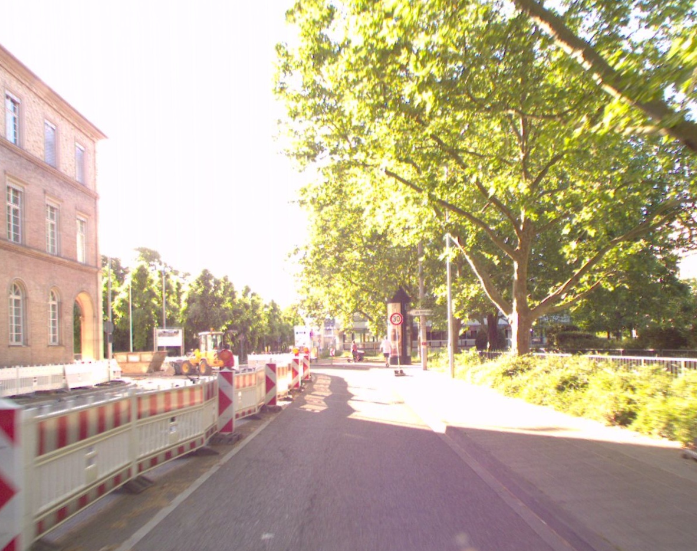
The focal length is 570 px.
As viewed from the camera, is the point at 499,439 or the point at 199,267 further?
the point at 199,267

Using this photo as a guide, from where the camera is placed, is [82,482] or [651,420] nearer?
[82,482]

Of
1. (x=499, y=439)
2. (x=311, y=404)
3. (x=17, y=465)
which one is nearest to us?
(x=17, y=465)

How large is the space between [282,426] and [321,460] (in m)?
3.54

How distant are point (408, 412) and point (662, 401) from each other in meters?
6.21

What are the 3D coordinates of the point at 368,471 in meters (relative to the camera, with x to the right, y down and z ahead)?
(0.25, 2.42, 6.97)

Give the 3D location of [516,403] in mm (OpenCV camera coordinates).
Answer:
(3837, 2905, 12907)

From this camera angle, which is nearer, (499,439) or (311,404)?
(499,439)

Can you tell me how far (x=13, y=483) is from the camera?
134 inches

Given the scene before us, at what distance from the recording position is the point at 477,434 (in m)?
8.94

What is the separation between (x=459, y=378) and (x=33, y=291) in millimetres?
18724

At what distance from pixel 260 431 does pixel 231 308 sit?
49.1 m

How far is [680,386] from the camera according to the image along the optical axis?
8.46m

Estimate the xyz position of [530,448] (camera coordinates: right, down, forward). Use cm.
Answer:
(246, 231, 759)

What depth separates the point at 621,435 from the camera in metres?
8.10

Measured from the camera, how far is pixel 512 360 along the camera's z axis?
16737 mm

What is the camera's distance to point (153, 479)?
6.32 meters

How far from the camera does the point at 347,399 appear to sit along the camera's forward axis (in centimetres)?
1690

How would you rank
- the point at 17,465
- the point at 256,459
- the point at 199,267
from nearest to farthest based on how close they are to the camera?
1. the point at 17,465
2. the point at 256,459
3. the point at 199,267

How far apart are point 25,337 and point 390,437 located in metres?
20.7

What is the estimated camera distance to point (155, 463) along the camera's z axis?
6658 millimetres

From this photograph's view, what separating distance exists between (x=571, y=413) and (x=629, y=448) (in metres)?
3.56

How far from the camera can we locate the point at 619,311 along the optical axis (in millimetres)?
27596
